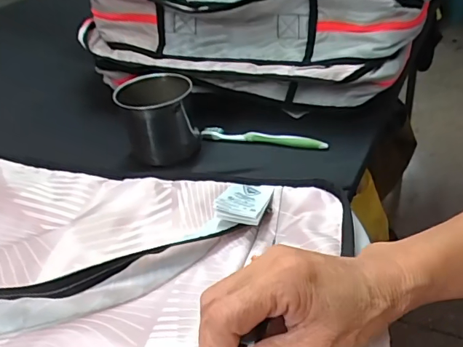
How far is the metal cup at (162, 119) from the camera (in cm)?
62.8
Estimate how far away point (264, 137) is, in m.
0.637
